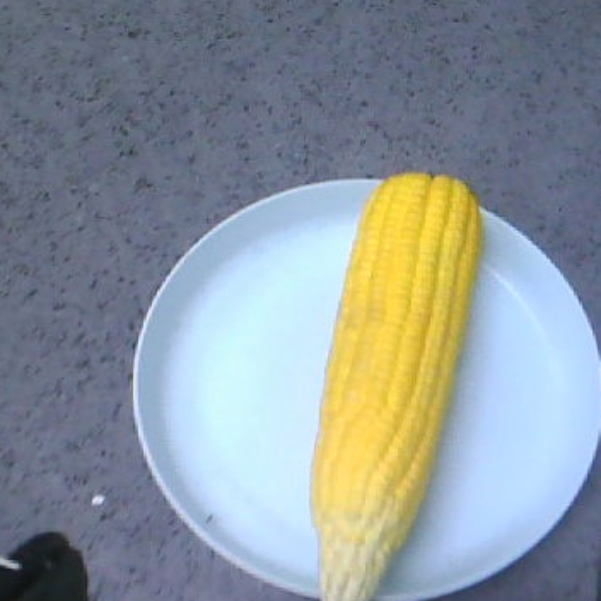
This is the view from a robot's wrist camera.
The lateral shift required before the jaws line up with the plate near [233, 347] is 0.047 metres to the left.
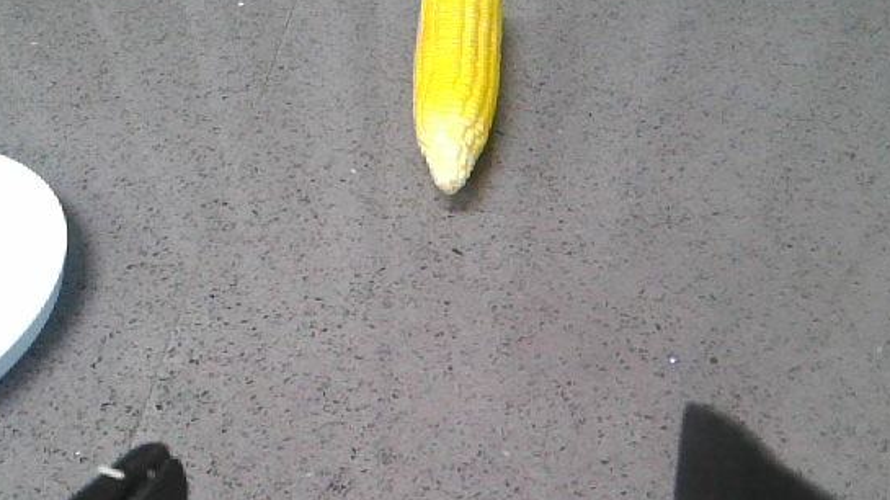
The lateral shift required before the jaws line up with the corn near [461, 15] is 0.017 metres to the right.
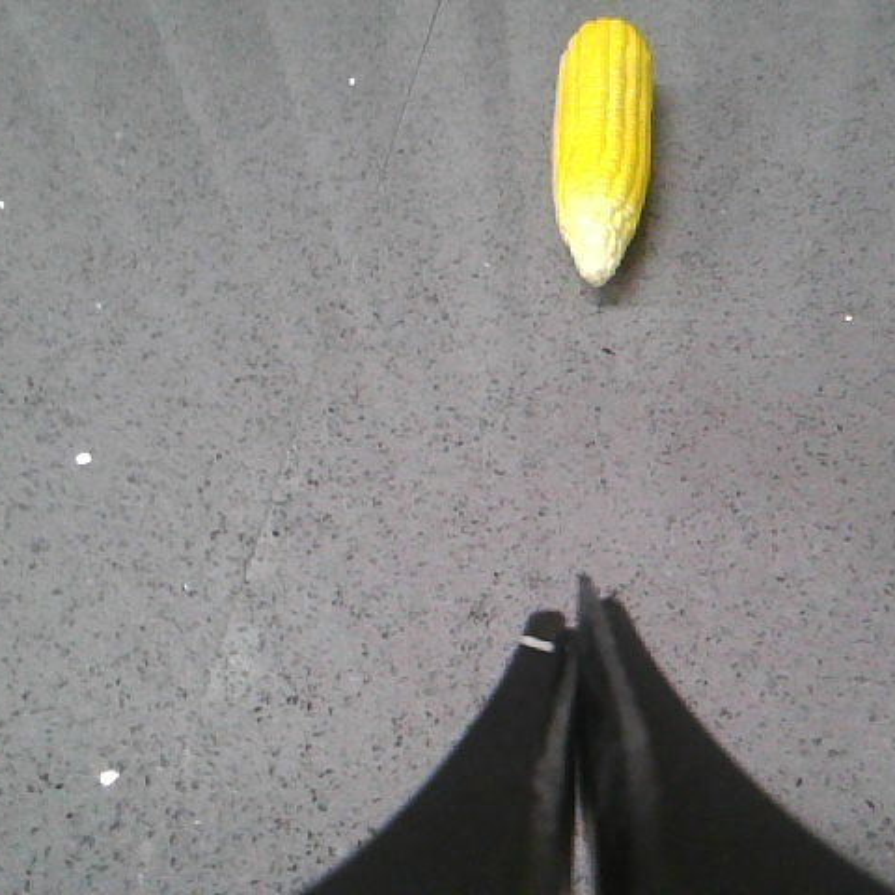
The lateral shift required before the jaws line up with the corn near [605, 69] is 0.014 metres to the right.
